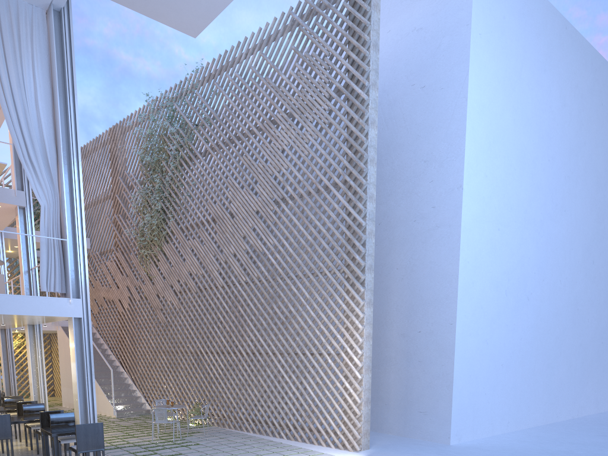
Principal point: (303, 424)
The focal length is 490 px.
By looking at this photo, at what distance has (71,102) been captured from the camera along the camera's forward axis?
4155 millimetres

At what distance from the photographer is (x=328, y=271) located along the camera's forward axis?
460 centimetres

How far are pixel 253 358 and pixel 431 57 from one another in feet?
11.2

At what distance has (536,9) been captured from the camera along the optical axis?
5.04 metres

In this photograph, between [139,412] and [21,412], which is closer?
[21,412]

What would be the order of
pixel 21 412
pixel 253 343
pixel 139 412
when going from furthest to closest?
pixel 253 343 > pixel 139 412 > pixel 21 412

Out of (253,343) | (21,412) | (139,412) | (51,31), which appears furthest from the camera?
(253,343)

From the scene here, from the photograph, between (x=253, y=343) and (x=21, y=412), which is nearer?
(x=21, y=412)

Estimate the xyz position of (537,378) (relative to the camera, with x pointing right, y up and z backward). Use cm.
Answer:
(289, 57, -605)

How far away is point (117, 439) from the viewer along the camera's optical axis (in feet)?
16.9

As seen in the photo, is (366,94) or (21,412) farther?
(21,412)

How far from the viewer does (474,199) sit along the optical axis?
4.74 meters

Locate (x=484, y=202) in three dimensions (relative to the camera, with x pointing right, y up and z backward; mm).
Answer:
(1789, 2207, -4850)

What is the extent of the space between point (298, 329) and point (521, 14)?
3845mm

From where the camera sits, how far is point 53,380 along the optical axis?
9636 millimetres

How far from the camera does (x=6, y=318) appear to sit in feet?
15.1

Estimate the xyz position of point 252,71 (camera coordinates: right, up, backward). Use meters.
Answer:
(-0.53, 3.66, -5.07)

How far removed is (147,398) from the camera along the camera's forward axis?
7.17m

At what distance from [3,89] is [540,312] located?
577 centimetres

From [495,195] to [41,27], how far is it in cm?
433

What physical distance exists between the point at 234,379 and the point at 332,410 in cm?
160

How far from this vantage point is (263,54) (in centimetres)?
485

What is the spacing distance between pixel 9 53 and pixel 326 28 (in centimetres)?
264
